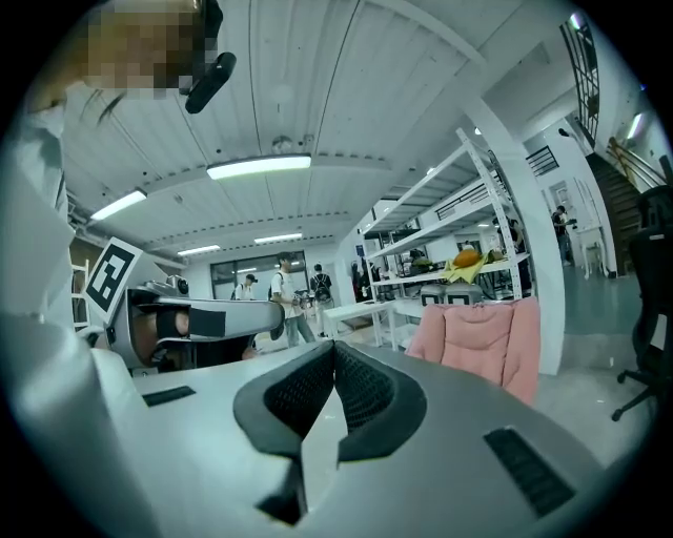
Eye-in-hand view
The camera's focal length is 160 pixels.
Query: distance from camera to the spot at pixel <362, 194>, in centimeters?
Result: 311.5
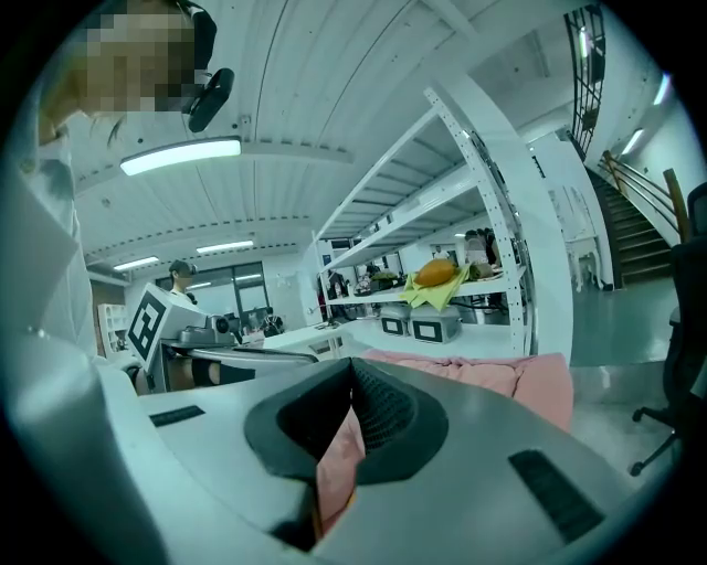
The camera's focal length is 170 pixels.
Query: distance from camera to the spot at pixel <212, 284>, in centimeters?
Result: 358.0
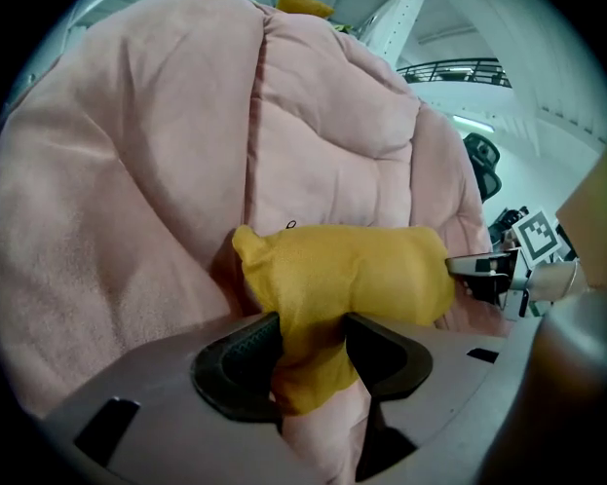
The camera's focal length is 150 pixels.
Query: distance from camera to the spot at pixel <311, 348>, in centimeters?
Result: 8.3
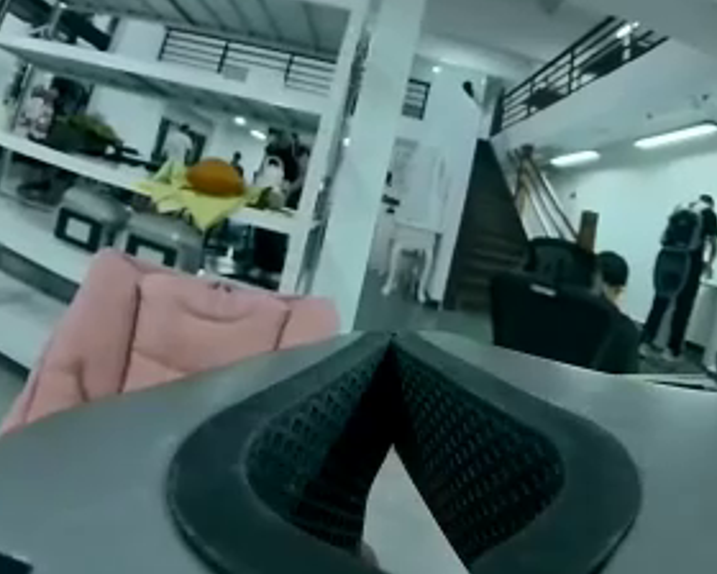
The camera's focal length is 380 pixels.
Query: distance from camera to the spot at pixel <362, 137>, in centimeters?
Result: 160.1
